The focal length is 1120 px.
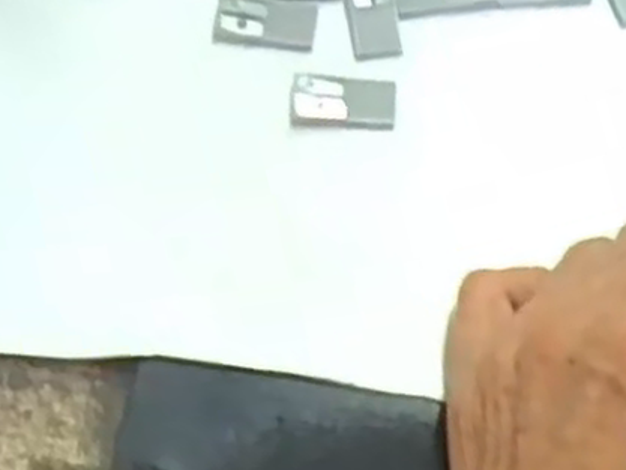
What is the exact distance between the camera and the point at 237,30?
31.3 cm

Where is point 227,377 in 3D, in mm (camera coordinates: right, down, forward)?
(-20, 34, 269)

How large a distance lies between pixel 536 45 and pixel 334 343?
0.10 metres

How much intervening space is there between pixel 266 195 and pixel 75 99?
2.31 inches

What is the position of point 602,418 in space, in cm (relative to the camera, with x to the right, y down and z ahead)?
(5.5, 3.5, 20.7)

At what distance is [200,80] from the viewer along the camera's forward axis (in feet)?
1.01

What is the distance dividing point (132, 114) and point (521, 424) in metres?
0.14

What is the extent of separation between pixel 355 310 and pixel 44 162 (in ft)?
0.30

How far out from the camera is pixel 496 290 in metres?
0.27

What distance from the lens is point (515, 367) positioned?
0.23 meters

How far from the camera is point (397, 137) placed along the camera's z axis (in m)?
0.30

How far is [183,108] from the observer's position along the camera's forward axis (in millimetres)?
306

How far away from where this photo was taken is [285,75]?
30.8 cm

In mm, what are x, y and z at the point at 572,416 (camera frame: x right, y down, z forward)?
(50, 35, 212)

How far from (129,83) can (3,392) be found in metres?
0.09

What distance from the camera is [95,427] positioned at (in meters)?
0.28

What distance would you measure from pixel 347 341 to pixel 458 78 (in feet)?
0.27

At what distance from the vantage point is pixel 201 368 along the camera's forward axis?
0.888 feet
